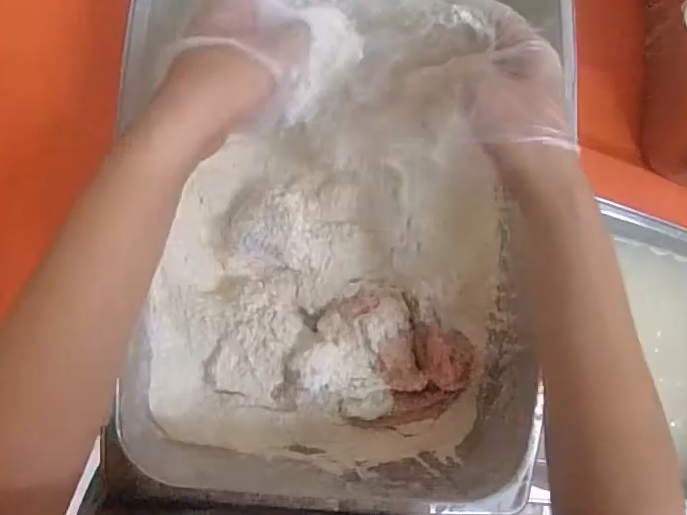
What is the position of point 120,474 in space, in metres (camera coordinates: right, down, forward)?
(-0.154, 0.149, 0.388)

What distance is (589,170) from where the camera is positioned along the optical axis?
647mm

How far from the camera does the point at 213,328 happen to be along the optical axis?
18.72 inches

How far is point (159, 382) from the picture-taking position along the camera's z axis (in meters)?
0.476

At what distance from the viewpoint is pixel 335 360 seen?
483 millimetres

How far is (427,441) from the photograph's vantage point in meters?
0.523

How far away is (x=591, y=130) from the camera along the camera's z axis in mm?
644

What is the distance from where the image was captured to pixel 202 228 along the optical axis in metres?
0.510

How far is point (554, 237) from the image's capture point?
0.351m

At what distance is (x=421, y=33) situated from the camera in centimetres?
39.1

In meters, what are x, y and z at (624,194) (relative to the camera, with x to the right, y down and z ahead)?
(0.313, -0.080, 0.635)
